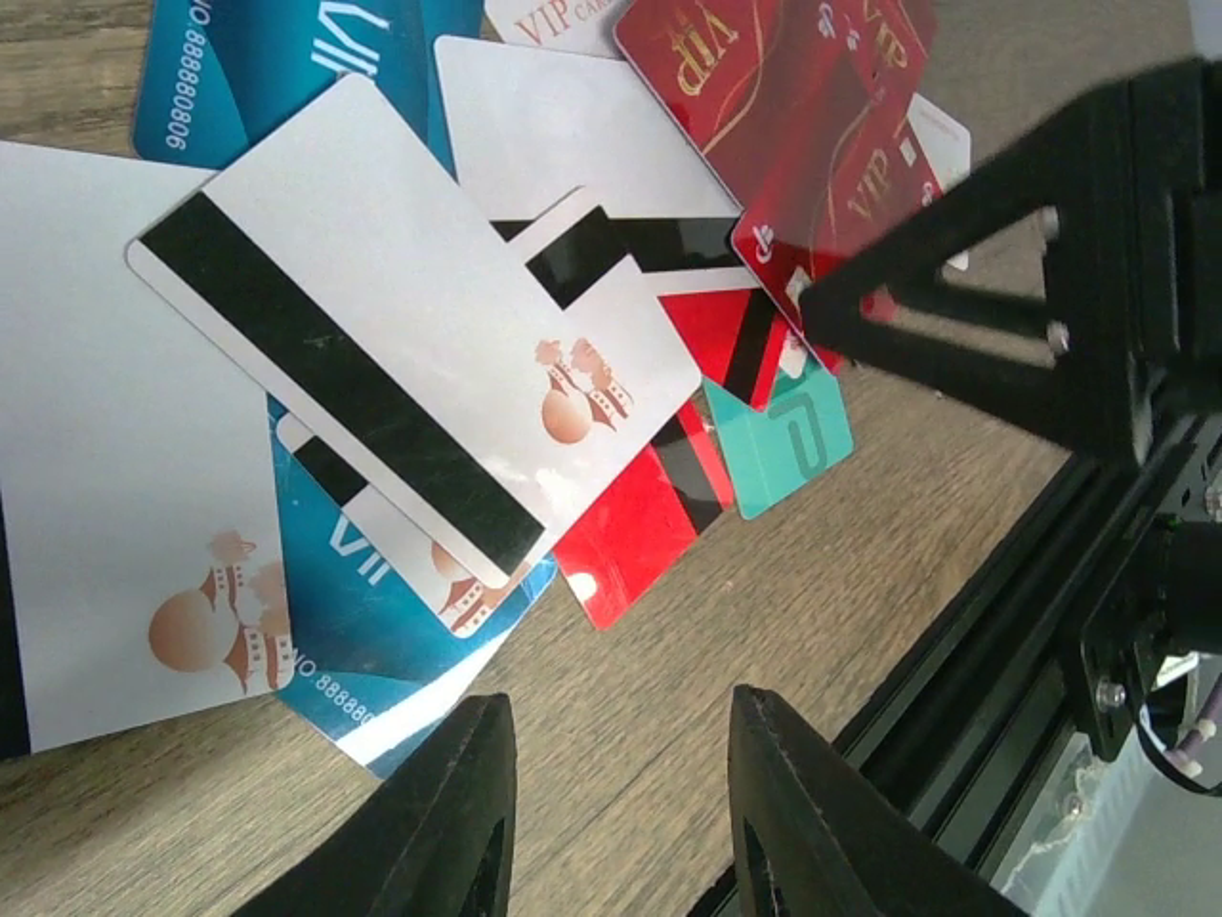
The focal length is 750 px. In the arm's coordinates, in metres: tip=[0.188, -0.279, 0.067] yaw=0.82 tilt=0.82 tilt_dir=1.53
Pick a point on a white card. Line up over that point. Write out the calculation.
White card: pixel (138, 486)
Spot straight below the gripper: (427, 665)
Gap right in the image ≈ -0.047 m
Gap up in the image ≈ 0.033 m
Image right, in the arm's axes = (cos(yaw), sin(yaw)) = (cos(0.82), sin(0.82)) = (0.682, 0.731)
Image up, in the arm's axes = (-sin(yaw), cos(yaw)) = (-0.731, 0.682)
Move = gap right * image right + gap up * image up = -0.047 * (0.682, 0.731) + 0.033 * (-0.731, 0.682) = (-0.056, -0.012) m
New position = tip + move = (0.188, -0.279) + (-0.056, -0.012) = (0.132, -0.291) m
Length of the move = sqrt((-0.056)^2 + (-0.012)^2) = 0.057 m
Lined up before moving (within 0.02 m)? 0.057 >= 0.02, so no
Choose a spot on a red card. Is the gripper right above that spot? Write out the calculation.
Red card: pixel (673, 491)
Spot straight below the gripper: (427, 665)
Gap right in the image ≈ 0.063 m
Gap up in the image ≈ 0.032 m
Image right, in the arm's axes = (cos(yaw), sin(yaw)) = (cos(0.82), sin(0.82)) = (0.682, 0.731)
Image up, in the arm's axes = (-sin(yaw), cos(yaw)) = (-0.731, 0.682)
Move = gap right * image right + gap up * image up = 0.063 * (0.682, 0.731) + 0.032 * (-0.731, 0.682) = (0.020, 0.068) m
New position = tip + move = (0.188, -0.279) + (0.020, 0.068) = (0.208, -0.211) m
Length of the move = sqrt(0.020^2 + 0.068^2) = 0.071 m
Lined up (within 0.02 m)? 0.071 >= 0.02, so no
